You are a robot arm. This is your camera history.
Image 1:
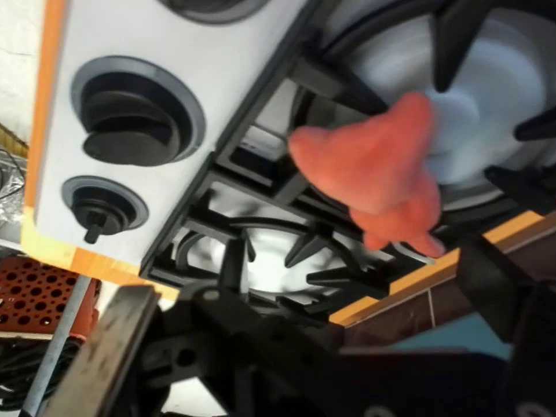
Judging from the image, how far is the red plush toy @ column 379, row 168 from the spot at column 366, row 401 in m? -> About 0.09 m.
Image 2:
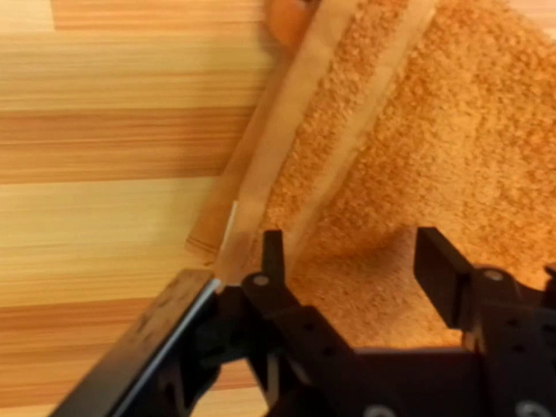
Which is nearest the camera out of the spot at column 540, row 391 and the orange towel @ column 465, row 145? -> The spot at column 540, row 391.
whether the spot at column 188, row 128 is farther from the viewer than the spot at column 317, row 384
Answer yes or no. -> Yes.
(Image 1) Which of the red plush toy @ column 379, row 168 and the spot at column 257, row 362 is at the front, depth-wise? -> The spot at column 257, row 362.
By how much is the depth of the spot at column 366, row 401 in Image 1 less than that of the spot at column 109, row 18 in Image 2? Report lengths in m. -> 0.09 m.
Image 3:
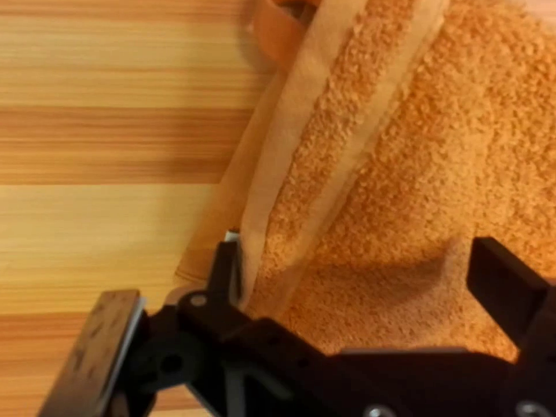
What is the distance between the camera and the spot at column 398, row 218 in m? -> About 0.16 m.
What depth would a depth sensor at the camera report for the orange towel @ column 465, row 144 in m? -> About 0.15 m.
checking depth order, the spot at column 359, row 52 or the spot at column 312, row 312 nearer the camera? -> The spot at column 359, row 52.
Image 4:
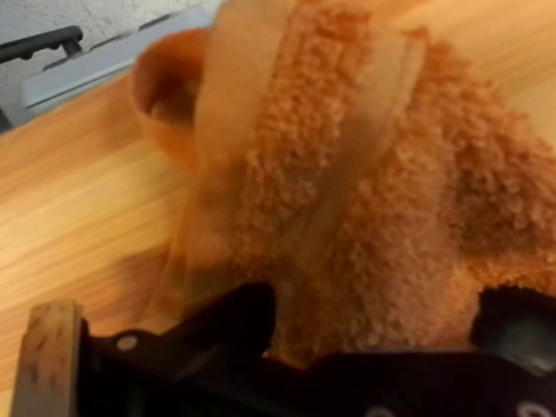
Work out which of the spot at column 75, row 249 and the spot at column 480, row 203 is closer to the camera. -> The spot at column 480, row 203.
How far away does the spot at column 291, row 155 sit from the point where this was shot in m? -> About 0.10 m.
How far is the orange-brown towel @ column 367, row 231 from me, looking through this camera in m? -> About 0.11 m.
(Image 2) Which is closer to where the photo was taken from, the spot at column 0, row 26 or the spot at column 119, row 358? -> The spot at column 119, row 358.
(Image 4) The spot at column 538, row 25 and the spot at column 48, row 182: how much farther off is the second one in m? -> About 0.02 m.
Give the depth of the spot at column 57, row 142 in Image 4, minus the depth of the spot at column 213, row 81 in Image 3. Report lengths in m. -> -0.05 m.
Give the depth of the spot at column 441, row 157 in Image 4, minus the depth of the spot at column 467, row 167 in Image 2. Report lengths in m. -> -0.08 m.
